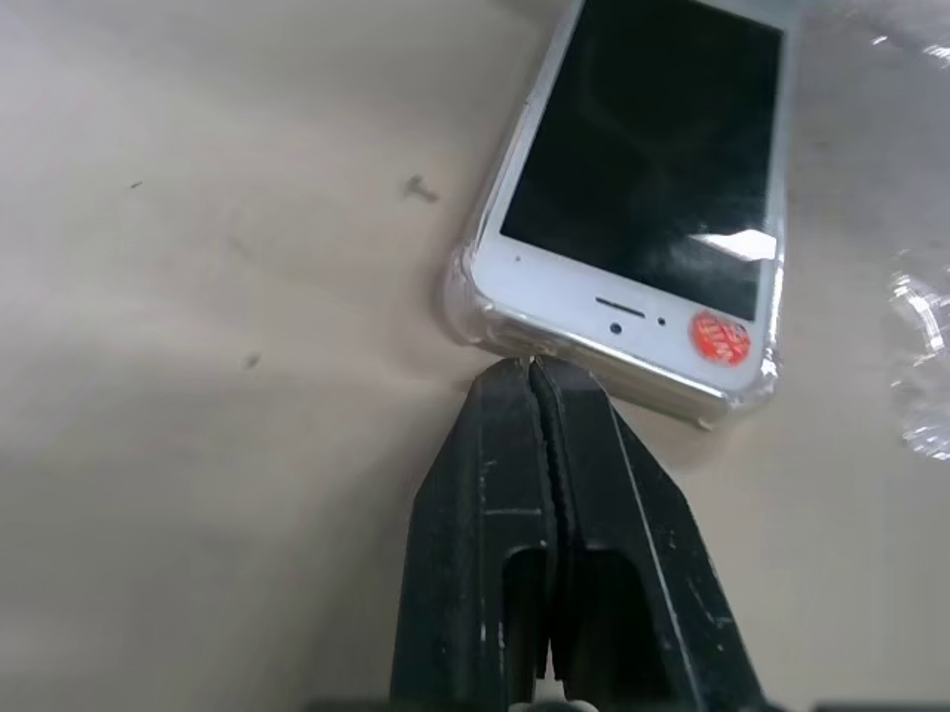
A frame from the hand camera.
Suppose another picture is butted against this photo's left edge. Is the red sticker at (720, 337) nearer that shared border than the opposite edge?

no

Which direction, left or right, would a camera pan that heads toward the white smartphone at (631, 226)?

right

Would the centre of the photo get closer to the red sticker at (720, 337) if the red sticker at (720, 337) were nudged slightly rightward?

no

Tapping the white smartphone at (631, 226) on its left edge sends it which way, toward the centre or away from the centre of the image?

away from the centre

